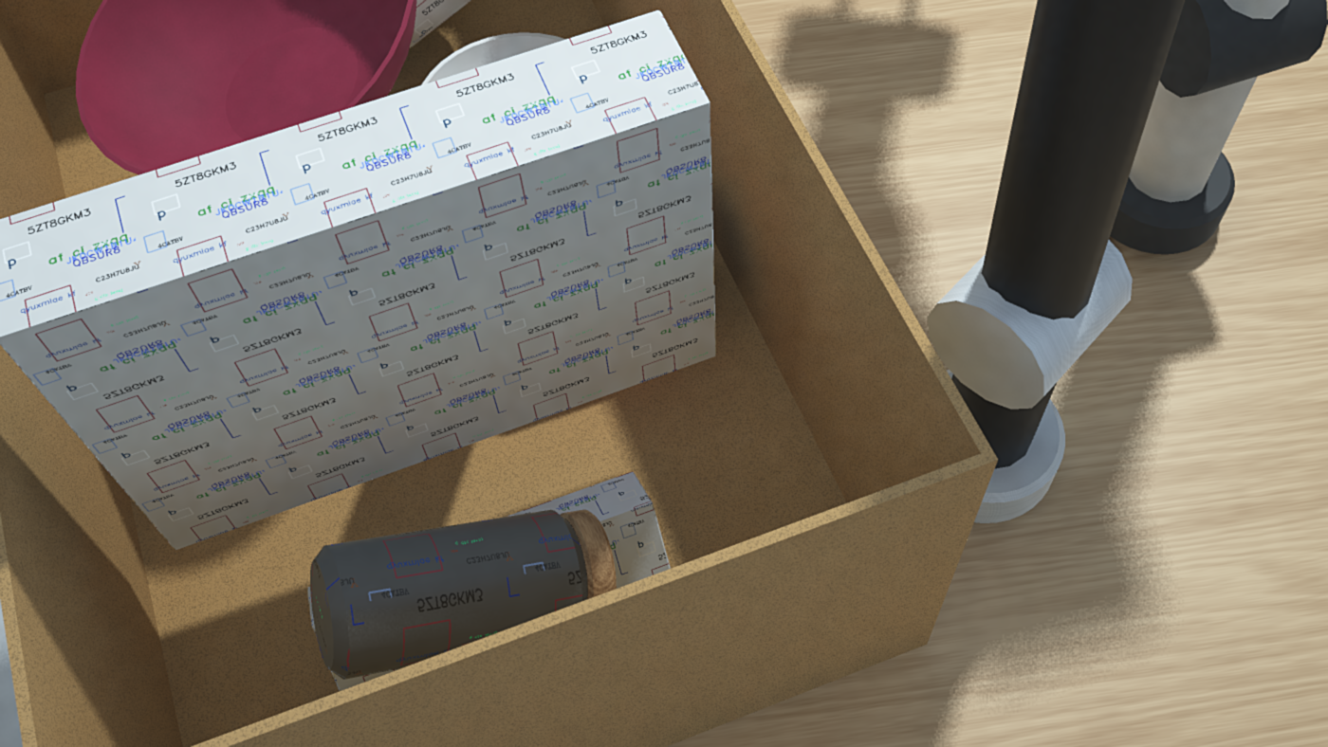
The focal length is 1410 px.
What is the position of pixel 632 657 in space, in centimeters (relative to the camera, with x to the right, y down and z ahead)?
(-1.4, 12.5, 62.1)

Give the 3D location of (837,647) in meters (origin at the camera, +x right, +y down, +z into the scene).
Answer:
(0.088, 0.140, 0.722)

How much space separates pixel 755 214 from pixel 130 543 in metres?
0.399

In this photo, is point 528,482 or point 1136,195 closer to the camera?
point 528,482

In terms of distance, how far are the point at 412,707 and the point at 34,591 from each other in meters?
0.172

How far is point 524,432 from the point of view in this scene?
850 mm

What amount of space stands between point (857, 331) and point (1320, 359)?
1.152ft

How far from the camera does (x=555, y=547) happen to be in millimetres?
691

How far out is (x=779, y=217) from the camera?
2.494 ft

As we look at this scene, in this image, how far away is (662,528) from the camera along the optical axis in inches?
32.11

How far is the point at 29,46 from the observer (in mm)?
964

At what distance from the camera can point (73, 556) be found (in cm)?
67.4

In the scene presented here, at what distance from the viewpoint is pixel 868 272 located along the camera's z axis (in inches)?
25.67

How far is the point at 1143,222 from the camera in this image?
2.903 feet

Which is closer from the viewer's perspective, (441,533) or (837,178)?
(441,533)

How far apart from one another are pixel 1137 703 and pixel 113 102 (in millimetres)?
641

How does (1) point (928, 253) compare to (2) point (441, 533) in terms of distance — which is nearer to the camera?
(2) point (441, 533)
